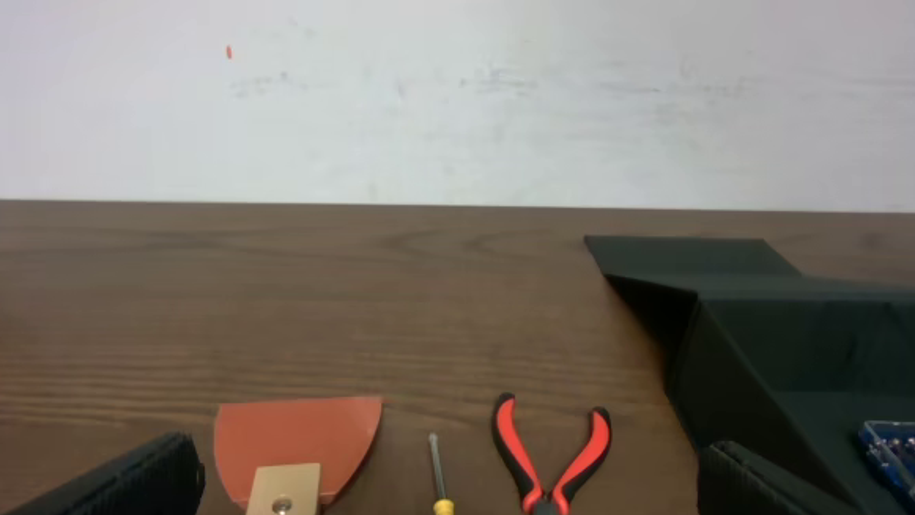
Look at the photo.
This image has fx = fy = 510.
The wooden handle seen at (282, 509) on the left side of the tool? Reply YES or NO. YES
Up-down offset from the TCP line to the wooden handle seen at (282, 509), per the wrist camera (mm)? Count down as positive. +143
